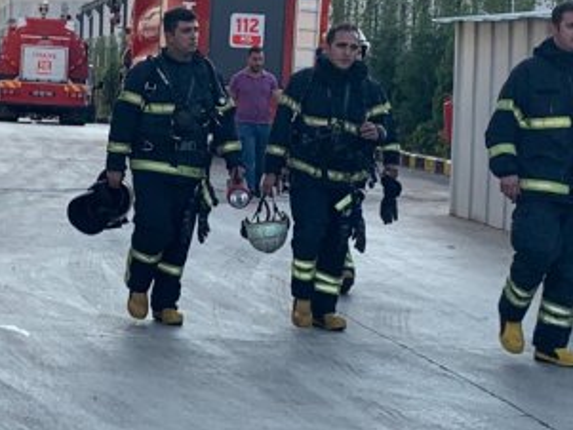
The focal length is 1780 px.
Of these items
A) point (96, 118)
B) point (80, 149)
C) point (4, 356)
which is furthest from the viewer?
point (96, 118)

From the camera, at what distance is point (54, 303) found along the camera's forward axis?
11.5 metres

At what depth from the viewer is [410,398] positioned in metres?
8.88

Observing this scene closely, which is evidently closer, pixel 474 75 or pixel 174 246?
pixel 174 246

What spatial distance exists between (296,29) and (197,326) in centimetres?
1545

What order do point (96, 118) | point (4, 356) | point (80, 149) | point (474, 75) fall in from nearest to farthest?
point (4, 356), point (474, 75), point (80, 149), point (96, 118)

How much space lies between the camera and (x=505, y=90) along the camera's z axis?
33.0 feet

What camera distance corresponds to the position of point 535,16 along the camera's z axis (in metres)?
17.0

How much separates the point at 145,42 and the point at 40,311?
1693cm

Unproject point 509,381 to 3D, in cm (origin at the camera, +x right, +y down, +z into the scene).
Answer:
(117, 88, 955)

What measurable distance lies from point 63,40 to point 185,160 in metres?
33.2

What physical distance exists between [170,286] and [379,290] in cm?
273

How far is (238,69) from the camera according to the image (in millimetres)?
25871

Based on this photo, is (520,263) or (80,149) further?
(80,149)

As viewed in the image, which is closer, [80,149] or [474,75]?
[474,75]

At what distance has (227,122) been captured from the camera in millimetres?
10787

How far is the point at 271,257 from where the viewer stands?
14.6 meters

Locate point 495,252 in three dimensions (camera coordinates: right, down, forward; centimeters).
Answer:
(187, 33, 1622)

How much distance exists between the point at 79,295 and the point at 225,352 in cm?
225

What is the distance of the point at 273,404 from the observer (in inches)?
336

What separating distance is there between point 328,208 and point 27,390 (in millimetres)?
2892

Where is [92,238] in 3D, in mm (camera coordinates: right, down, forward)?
(-1659, 205, 15211)

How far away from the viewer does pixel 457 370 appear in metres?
9.78
